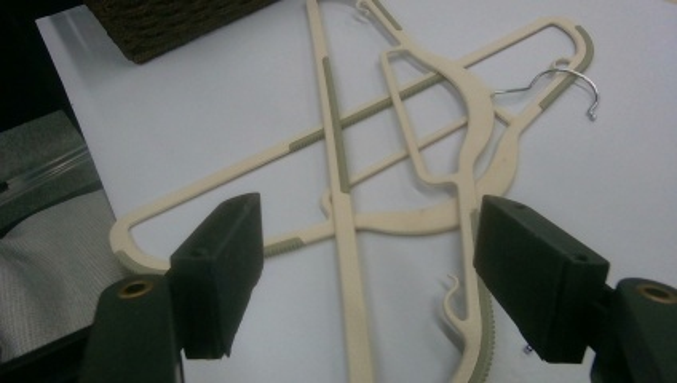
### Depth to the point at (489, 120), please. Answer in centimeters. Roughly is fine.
Roughly 25 cm.

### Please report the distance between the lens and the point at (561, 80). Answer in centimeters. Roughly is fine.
Roughly 27 cm.

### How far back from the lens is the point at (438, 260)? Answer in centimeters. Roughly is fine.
Roughly 20 cm.

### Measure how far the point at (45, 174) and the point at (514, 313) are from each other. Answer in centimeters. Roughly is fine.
Roughly 155 cm.

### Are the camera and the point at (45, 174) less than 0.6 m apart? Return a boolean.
False

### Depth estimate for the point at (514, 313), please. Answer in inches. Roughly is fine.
Roughly 3 in.

